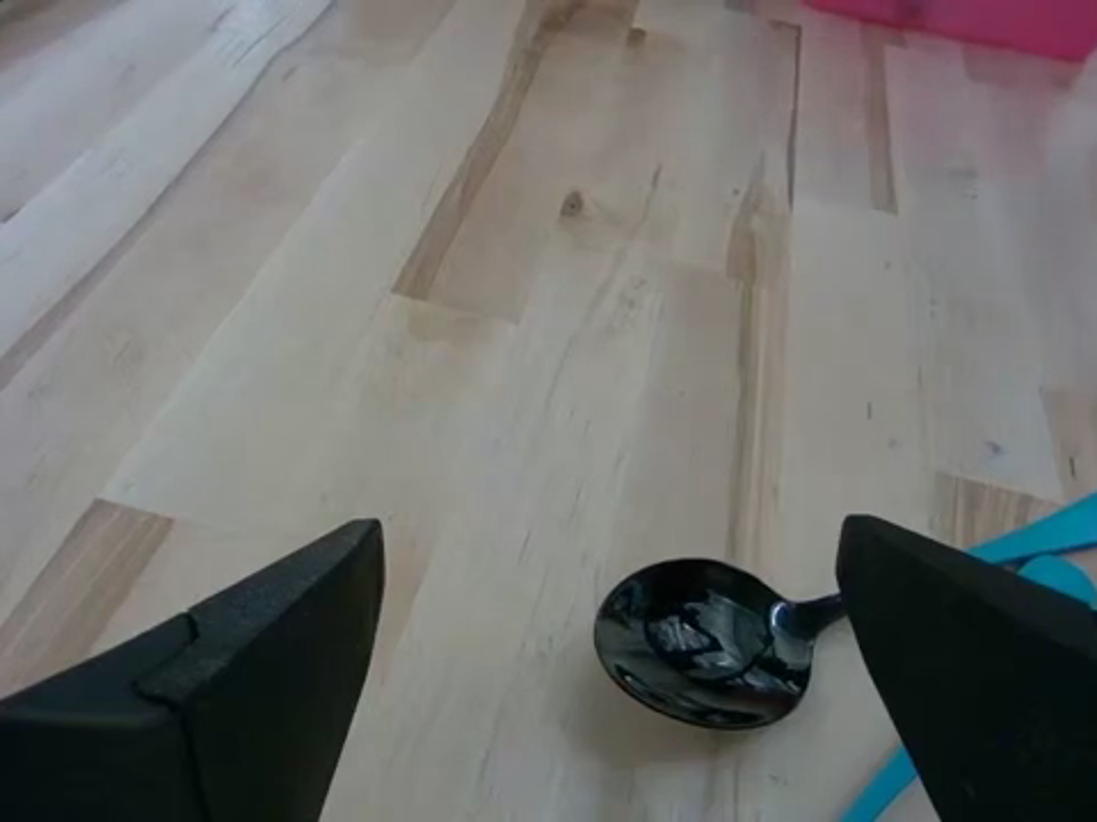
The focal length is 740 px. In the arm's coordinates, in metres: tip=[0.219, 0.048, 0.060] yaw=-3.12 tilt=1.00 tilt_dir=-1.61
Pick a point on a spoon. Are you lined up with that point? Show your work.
Spoon: pixel (705, 640)
Spot straight below the gripper: (560, 702)
Error right in the image ≈ 0.028 m
Error up in the image ≈ 0.006 m
Image right, in the arm's axes = (cos(yaw), sin(yaw)) = (cos(-3.12), sin(-3.12)) = (-1.000, -0.022)
Image up, in the arm's axes = (-sin(yaw), cos(yaw)) = (0.022, -1.000)
Move = error right × image right + error up × image up = 0.028 × (-1.000, -0.022) + 0.006 × (0.022, -1.000) = (-0.028, -0.007) m
Target = tip + move = (0.219, 0.048) + (-0.028, -0.007) = (0.191, 0.041) m
Length of the move = √((-0.028)² + (-0.007)²) = 0.029 m
Lined up (within 0.02 m)? 0.029 ≥ 0.02, so no
